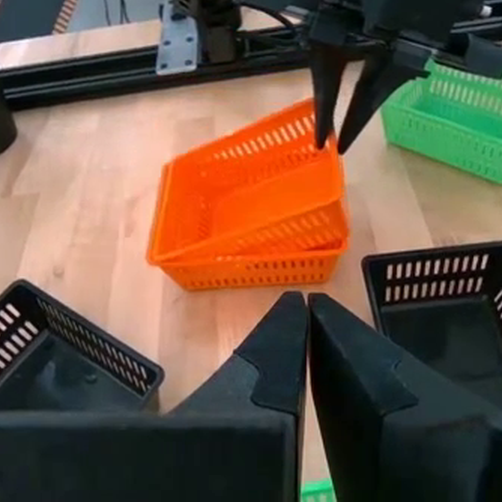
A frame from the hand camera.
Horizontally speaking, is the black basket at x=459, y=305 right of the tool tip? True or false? true
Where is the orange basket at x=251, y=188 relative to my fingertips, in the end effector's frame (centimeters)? It's 2 cm left, 6 cm down and 36 cm forward in the gripper's frame.
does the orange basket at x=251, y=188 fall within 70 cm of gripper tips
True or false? true
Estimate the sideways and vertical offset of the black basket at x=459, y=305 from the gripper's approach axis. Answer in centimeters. In the tool frame, pointing the fingers straight at the black basket at x=459, y=305 calls for a shift of 14 cm right and 12 cm down.
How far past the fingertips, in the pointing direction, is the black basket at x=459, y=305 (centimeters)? It's 24 cm.
